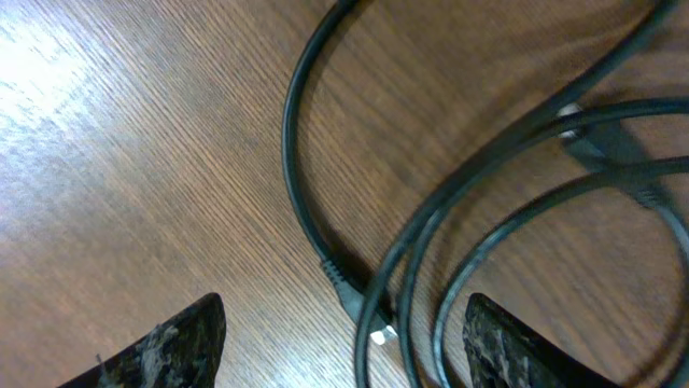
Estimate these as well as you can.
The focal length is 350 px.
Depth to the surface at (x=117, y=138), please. Approximately 15.1 cm.
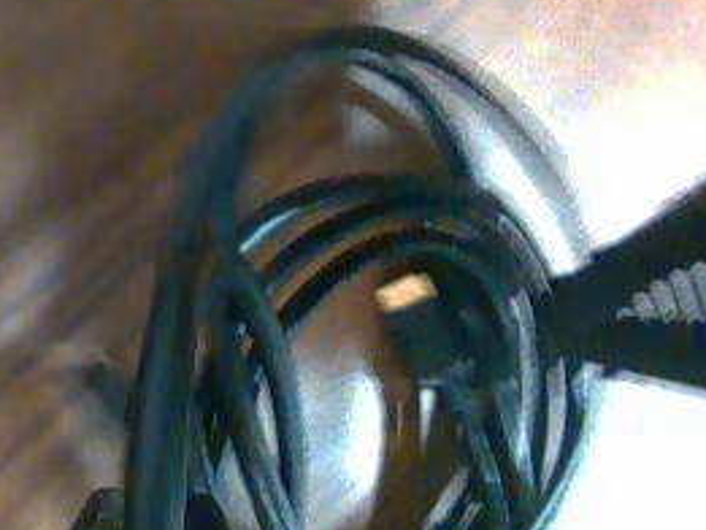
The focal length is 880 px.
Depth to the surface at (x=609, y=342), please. Approximately 23.1 cm.
